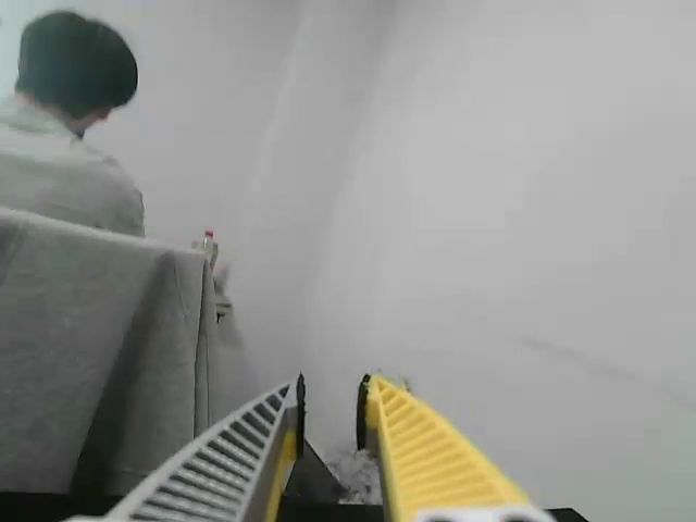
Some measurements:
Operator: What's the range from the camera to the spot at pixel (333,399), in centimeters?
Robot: Somewhere near 144.5 cm.
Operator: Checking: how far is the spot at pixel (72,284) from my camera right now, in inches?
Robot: It's 23.6 in away.
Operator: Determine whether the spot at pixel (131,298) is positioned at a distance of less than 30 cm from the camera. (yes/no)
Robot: No
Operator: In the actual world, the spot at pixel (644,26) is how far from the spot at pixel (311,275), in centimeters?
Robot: The distance is about 124.3 cm.
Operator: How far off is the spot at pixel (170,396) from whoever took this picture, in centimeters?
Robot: Looks like 70.6 cm.
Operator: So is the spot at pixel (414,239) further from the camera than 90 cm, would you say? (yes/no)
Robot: Yes
